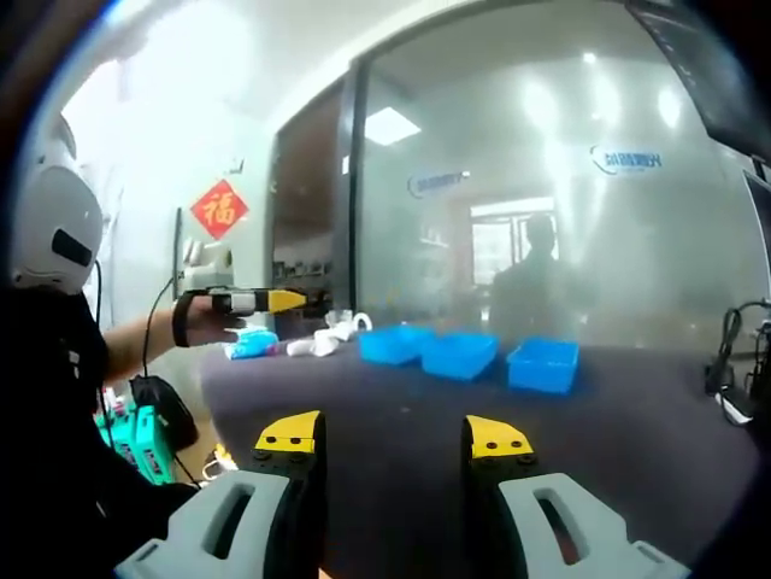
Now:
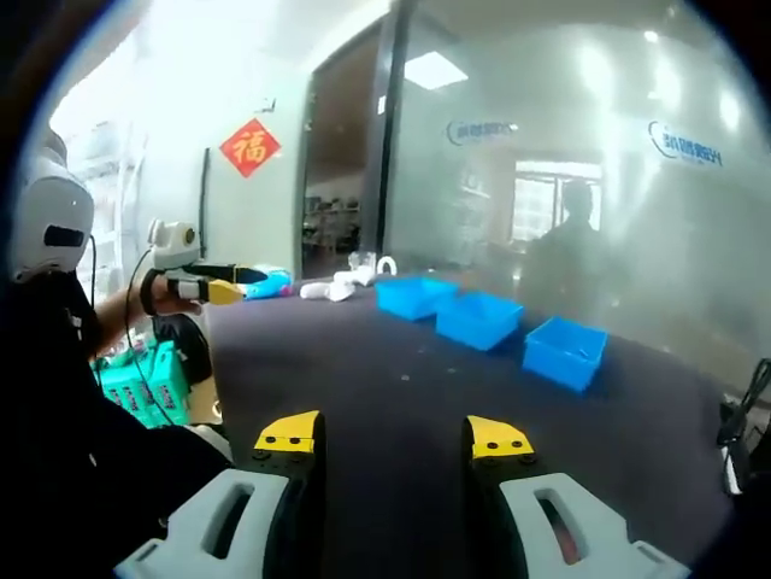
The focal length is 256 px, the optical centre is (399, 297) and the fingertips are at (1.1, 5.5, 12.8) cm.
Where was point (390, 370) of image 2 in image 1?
[385, 408]
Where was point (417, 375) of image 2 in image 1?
[413, 408]
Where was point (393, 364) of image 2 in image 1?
[387, 404]
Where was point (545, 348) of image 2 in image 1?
[525, 363]
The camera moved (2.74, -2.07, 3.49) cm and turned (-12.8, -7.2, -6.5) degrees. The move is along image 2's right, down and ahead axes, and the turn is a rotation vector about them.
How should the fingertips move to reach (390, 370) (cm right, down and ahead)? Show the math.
Match in image 1: (385, 408)
Lens distortion: too large to triangulate
Depth ~ 33.6 cm
Right of the camera ~ -1.3 cm
Down from the camera ~ 9.8 cm
Offset = (right, down, depth) - fingertips = (-1.3, 9.8, 33.6) - (1.1, 5.5, 12.8) = (-2.4, 4.3, 20.8) cm
Between the fingers? no
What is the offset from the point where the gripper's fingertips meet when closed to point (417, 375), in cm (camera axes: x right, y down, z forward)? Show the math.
Match in image 1: (413, 408)
Lens distortion: too large to triangulate
Depth ~ 32.6 cm
Right of the camera ~ 2.3 cm
Down from the camera ~ 10.3 cm
Offset = (right, down, depth) - fingertips = (2.3, 10.3, 32.6) - (1.1, 5.5, 12.8) = (1.2, 4.8, 19.8) cm
Between the fingers? no
